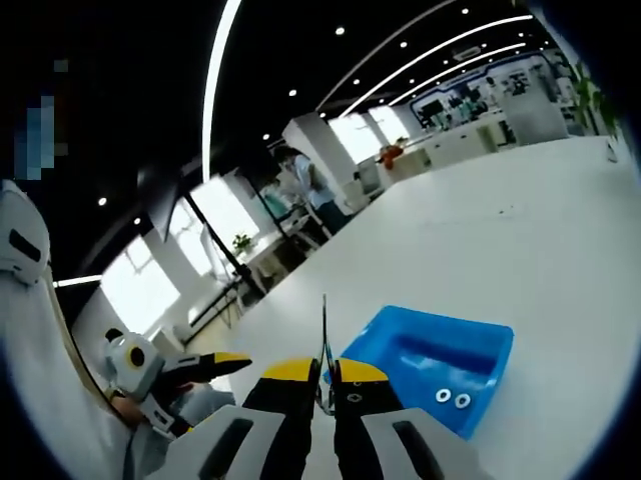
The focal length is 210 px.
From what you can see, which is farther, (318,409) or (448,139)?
(448,139)

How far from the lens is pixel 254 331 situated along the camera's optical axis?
540mm

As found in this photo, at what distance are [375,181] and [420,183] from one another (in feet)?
4.213

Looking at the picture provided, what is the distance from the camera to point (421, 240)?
0.443 m

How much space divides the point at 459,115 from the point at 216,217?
5616mm

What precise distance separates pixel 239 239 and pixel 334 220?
1.528m

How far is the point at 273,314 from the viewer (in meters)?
0.567

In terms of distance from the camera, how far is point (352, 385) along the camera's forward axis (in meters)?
0.073

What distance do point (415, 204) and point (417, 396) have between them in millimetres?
616

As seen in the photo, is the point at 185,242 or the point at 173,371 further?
the point at 185,242

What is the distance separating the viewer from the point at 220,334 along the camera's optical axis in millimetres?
2744

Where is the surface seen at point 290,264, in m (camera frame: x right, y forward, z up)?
(-0.420, 2.754, -0.124)

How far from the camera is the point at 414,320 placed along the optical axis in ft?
0.720

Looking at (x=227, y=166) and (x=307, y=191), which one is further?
(x=227, y=166)

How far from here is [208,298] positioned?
793mm

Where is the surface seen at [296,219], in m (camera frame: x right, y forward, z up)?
(-0.297, 2.374, 0.406)

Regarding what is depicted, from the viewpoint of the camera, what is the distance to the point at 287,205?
187.8cm
